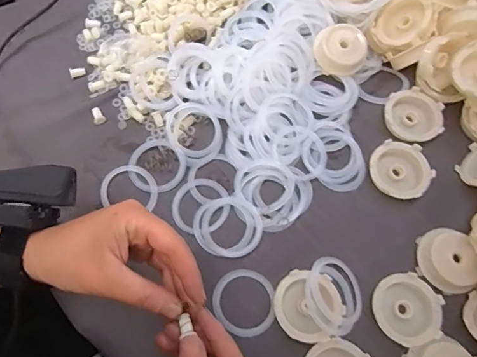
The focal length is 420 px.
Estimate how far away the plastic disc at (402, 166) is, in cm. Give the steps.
Edge pixels: (368, 171), (435, 171)
True size ≈ 6.2 cm
Size in pixels = 435 - 368 = 67 px
Distance = focal length · true size / size in pixels = 420 · 6.2 / 67 = 38.9 cm
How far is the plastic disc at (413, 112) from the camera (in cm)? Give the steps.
Edge pixels: (383, 116), (443, 116)
True size ≈ 5.9 cm
Size in pixels = 443 - 383 = 60 px
Distance = focal length · true size / size in pixels = 420 · 5.9 / 60 = 41.3 cm
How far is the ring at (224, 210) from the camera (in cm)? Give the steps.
Edge pixels: (195, 228), (262, 227)
True size ≈ 6.1 cm
Size in pixels = √((262 - 195)² + (228 - 227)²) = 67 px
Distance = focal length · true size / size in pixels = 420 · 6.1 / 67 = 38.2 cm
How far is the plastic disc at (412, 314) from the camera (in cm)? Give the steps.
Edge pixels: (409, 272), (409, 348)
True size ≈ 6.3 cm
Size in pixels = 348 - 272 = 76 px
Distance = focal length · true size / size in pixels = 420 · 6.3 / 76 = 34.8 cm
